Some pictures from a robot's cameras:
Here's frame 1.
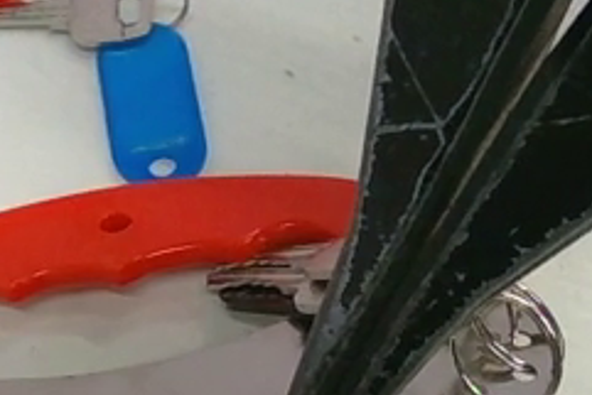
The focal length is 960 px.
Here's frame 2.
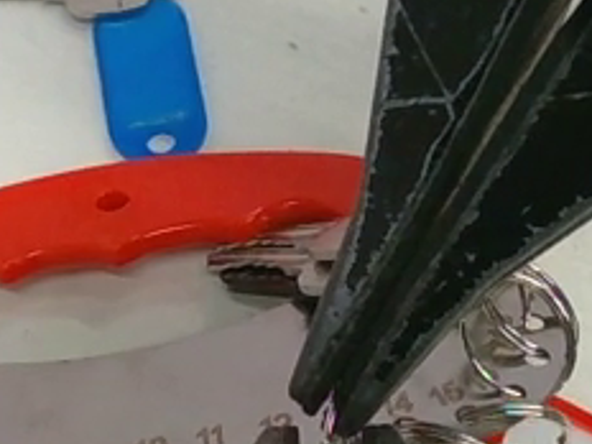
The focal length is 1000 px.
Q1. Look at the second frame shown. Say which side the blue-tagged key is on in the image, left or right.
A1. left

